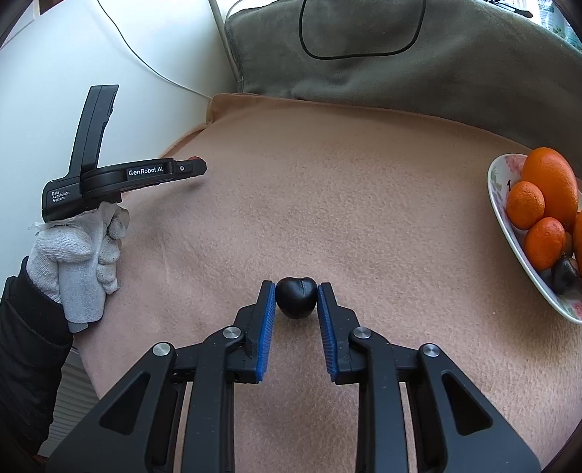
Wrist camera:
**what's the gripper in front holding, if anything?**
a small dark round fruit

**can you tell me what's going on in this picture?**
a black gripper with blue-tipped fingers is holding a small dark round fruit over a brownish-pink surface, with a bowl of fruit on the right and a gloved hand by another black gripper device on the left.

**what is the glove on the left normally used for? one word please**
protection

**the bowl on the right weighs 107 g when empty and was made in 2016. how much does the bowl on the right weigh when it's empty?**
it weighs 107 g when empty.

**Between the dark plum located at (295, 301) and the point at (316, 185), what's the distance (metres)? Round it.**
As the crow flies, the dark plum located at (295, 301) to the point at (316, 185) is 0.12 m.

